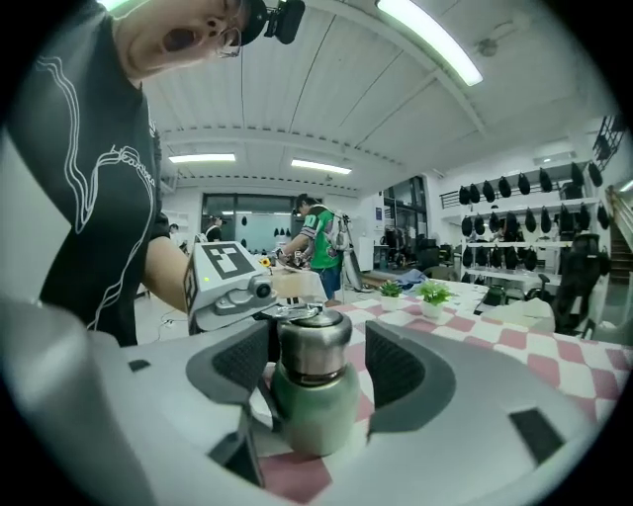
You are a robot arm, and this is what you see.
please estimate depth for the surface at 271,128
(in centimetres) 190.2 cm from the camera.
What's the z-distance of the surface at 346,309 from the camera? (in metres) 0.421 m from the camera.
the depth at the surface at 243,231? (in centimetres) It's about 390.0 cm away.
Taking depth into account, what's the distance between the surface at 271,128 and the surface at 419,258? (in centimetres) About 330.3 cm, straight-line.
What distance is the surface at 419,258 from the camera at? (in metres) 2.339 m.
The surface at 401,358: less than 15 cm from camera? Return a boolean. True
